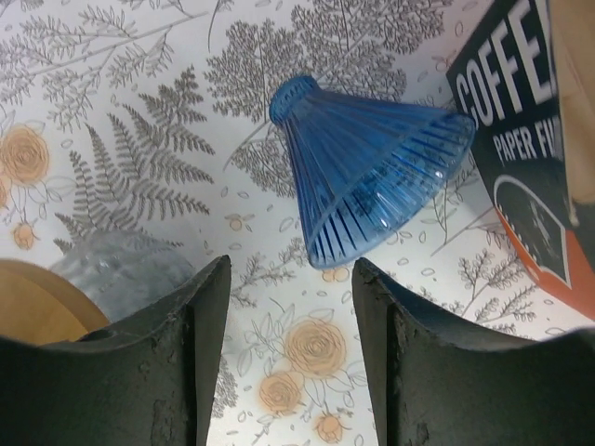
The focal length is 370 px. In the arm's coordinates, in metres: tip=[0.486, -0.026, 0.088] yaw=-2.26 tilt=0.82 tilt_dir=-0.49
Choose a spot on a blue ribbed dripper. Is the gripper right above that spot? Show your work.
Blue ribbed dripper: at (370, 160)
Spot straight below the gripper: (316, 243)
Error right in the image ≈ 0.031 m
Error up in the image ≈ 0.041 m
Image right, in the arm's axes = (cos(yaw), sin(yaw)) = (cos(-2.26), sin(-2.26)) = (-0.636, -0.772)
Image up, in the arm's axes = (-sin(yaw), cos(yaw)) = (0.772, -0.636)
Move = error right × image right + error up × image up = 0.031 × (-0.636, -0.772) + 0.041 × (0.772, -0.636) = (0.012, -0.050) m
New position = tip + move = (0.486, -0.026) + (0.012, -0.050) = (0.498, -0.076) m
Length of the move = √(0.012² + (-0.050)²) = 0.051 m
Lined up (within 0.02 m)? 0.051 ≥ 0.02, so no
